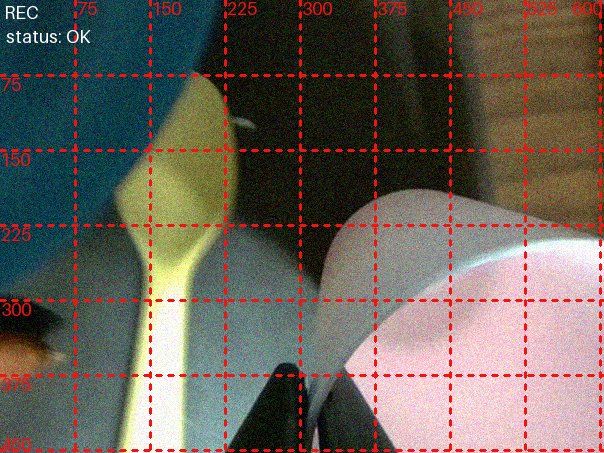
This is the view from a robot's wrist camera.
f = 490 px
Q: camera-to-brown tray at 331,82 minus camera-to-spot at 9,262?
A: 6.5 cm
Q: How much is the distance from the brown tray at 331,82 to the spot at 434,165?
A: 4.8 cm
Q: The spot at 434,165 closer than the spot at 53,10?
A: no
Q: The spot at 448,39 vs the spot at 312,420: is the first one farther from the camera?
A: yes
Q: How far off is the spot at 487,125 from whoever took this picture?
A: 18.2 cm
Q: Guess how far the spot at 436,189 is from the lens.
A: 17.8 cm
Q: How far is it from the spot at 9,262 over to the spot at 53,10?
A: 7.5 cm
